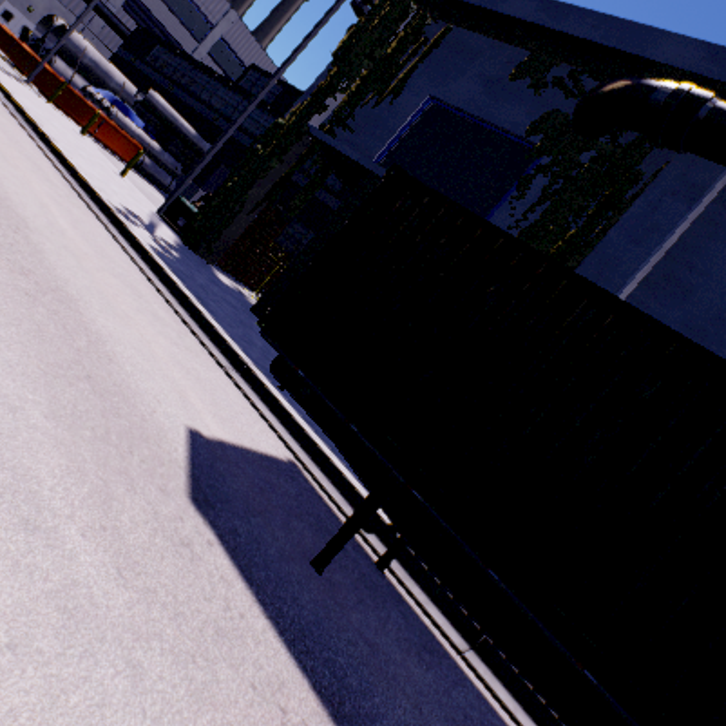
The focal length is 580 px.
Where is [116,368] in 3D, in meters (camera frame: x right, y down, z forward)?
(-2.57, 0.04, 5.84)

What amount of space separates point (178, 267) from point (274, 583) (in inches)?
360

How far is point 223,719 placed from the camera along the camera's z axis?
10.5ft

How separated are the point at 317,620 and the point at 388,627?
1.24 metres

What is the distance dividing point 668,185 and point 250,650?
39.0ft

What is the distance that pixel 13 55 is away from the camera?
2723 centimetres

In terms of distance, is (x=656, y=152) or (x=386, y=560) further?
(x=656, y=152)

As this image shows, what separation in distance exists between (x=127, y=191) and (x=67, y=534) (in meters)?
16.5

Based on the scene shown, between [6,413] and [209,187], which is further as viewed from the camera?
[209,187]

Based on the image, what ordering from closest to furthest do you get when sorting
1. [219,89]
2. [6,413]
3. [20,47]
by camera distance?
[6,413] → [20,47] → [219,89]

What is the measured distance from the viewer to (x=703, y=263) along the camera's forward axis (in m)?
11.8

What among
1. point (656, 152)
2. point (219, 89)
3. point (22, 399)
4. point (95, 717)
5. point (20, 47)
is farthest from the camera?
point (219, 89)

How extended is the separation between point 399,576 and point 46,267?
221 inches

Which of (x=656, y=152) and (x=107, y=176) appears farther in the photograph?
(x=107, y=176)

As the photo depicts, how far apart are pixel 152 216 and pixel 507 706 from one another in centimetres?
1514

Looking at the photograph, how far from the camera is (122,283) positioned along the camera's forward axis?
28.7 feet

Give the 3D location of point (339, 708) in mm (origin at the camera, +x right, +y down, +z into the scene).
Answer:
(-187, 2245, 4135)

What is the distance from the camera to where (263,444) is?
7545 mm

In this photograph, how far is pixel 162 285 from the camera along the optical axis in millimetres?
10524

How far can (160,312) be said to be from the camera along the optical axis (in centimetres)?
907

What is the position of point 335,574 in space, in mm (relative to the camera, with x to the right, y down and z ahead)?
(-303, 2013, 5922)

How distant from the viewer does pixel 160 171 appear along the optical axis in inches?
1217

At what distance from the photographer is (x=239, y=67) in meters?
50.4
